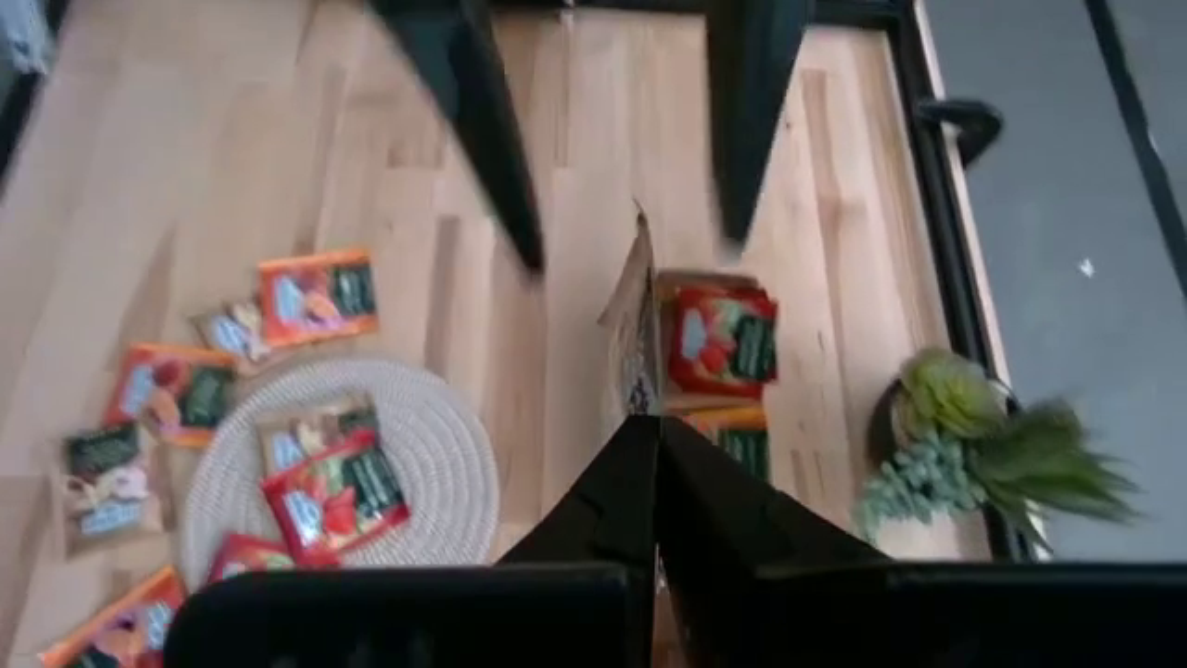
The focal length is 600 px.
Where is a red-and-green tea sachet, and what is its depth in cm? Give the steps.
Position in the image: (336, 498)
Edge pixels: (313, 457), (359, 542)
Size in pixels = √((359 - 313)² + (542 - 457)²) = 97 px
True size ≈ 6.2 cm
Distance = focal length × true size / size in pixels = 600 × 6.2 / 97 = 38.4 cm
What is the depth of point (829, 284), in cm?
48.1
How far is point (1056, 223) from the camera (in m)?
1.58
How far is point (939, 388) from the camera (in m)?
0.38
